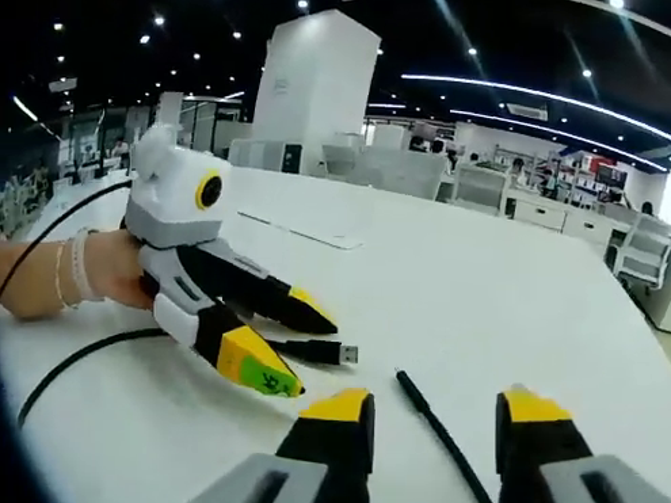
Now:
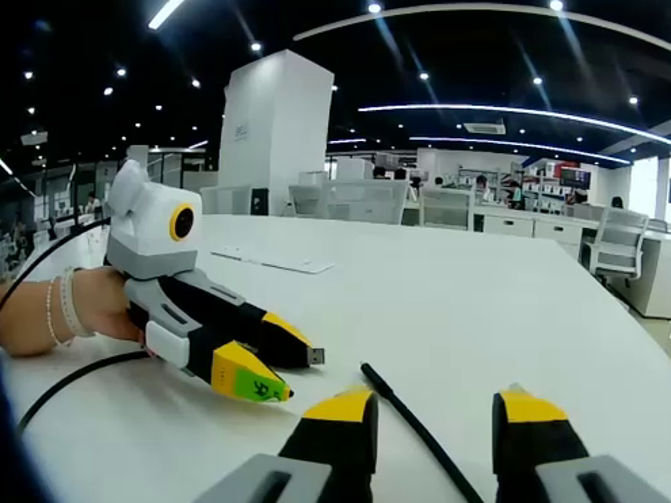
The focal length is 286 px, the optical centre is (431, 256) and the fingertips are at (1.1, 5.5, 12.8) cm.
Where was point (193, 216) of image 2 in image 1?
[221, 184]
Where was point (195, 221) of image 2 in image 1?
[223, 190]
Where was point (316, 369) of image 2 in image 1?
[347, 367]
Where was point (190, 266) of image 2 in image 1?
[213, 235]
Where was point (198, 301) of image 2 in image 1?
[220, 271]
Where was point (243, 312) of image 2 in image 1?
[267, 285]
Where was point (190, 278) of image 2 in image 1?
[212, 248]
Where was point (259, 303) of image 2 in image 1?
[284, 277]
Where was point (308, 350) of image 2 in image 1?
[340, 348]
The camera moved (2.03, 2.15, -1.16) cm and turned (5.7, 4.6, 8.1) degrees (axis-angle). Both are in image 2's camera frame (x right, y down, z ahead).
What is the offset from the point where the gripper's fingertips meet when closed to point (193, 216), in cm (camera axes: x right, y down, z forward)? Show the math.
Same point in image 1: (221, 184)
Lens distortion: too large to triangulate
Depth by eye ≈ 15.6 cm
Right of the camera ≈ -17.7 cm
Down from the camera ≈ -3.0 cm
Offset = (right, down, depth) − fingertips = (-17.7, -3.0, 15.6) − (1.1, 5.5, 12.8) = (-18.8, -8.5, 2.8) cm
Is that point where the fingertips would close? no
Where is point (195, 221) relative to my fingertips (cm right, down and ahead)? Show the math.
Same point in image 1: (223, 190)
Lens distortion: too large to triangulate
Depth by eye ≈ 16.2 cm
Right of the camera ≈ -18.0 cm
Down from the camera ≈ -2.7 cm
Offset = (right, down, depth) − fingertips = (-18.0, -2.7, 16.2) − (1.1, 5.5, 12.8) = (-19.1, -8.2, 3.4) cm
Is that point where the fingertips would close? no
